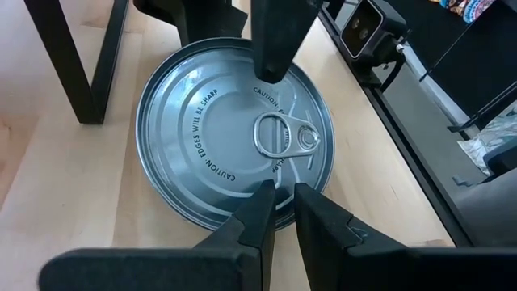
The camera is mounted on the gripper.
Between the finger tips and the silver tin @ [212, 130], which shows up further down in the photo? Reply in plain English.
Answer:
The finger tips are further down in the photo.
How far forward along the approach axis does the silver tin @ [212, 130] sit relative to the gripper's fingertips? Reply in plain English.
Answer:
About 0.7 centimetres along the axis.
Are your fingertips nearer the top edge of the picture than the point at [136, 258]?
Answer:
Yes.
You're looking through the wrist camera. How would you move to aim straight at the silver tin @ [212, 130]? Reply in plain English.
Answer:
3.0 centimetres to the left and 2.5 centimetres up in the gripper frame.
